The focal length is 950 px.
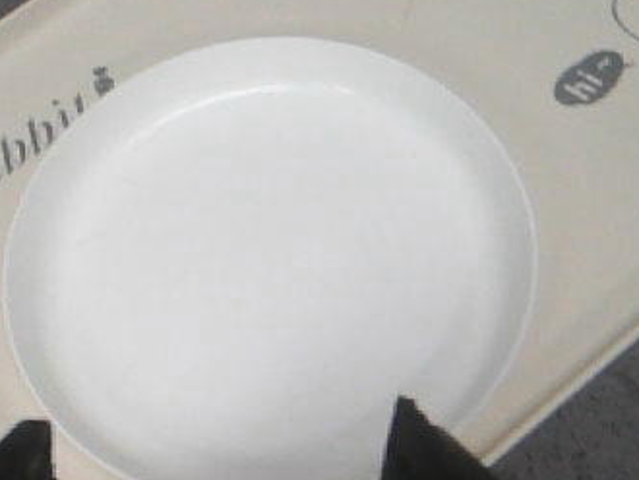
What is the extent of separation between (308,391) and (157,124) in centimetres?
12.1

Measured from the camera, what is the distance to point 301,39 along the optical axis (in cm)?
36.5

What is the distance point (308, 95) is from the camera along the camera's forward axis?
0.37 m

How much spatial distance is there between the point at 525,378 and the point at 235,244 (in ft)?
0.36

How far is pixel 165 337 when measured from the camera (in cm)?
32.8

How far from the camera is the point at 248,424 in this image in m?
0.31

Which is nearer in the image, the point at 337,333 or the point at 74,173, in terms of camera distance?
the point at 337,333

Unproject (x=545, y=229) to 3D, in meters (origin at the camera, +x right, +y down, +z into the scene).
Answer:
(0.078, -0.004, 0.342)

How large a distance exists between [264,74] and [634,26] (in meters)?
0.14

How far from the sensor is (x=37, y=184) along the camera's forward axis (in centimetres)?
33.9

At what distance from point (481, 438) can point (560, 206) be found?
0.09 m

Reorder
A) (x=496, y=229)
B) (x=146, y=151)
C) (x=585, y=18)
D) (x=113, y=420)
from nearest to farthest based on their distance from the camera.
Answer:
(x=113, y=420) < (x=496, y=229) < (x=146, y=151) < (x=585, y=18)

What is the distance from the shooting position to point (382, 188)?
1.150 feet

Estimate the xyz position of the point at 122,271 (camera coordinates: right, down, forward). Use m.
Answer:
(-0.071, 0.012, 0.341)

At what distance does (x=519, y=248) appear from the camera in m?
0.33

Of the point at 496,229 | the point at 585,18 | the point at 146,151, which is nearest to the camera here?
the point at 496,229

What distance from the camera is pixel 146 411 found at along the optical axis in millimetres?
315

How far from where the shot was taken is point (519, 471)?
0.30 metres

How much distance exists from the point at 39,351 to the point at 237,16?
16.4cm

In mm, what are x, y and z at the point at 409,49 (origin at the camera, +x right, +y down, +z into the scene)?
(35, -75, 382)

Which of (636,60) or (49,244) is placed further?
(636,60)

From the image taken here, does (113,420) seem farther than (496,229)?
No
